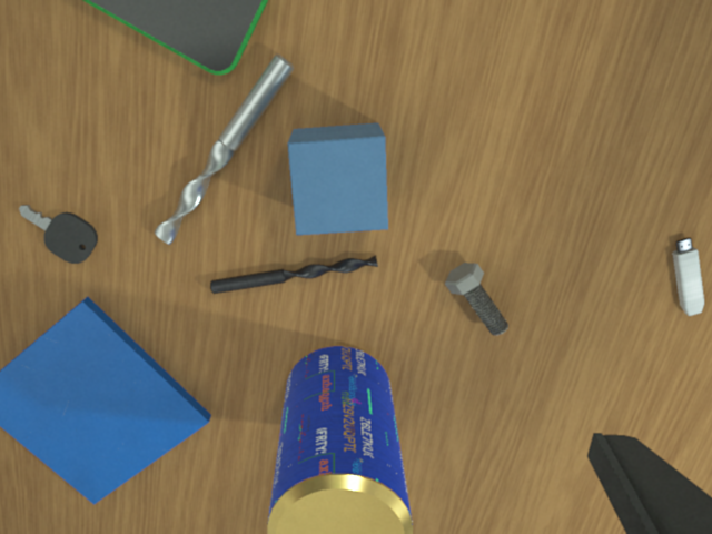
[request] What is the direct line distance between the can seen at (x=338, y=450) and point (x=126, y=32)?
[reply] 9.2 inches
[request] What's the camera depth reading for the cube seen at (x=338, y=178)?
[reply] 11.0 inches
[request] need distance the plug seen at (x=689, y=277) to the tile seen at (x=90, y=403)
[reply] 14.5 inches
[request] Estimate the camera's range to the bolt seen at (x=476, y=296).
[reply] 13.4 inches
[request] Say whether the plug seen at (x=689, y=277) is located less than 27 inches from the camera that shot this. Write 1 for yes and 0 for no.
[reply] 1
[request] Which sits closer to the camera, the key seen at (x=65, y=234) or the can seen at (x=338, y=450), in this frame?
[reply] the can
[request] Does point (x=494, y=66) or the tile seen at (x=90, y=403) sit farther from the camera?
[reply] the tile seen at (x=90, y=403)
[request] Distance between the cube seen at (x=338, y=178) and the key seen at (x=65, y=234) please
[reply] 6.6 inches
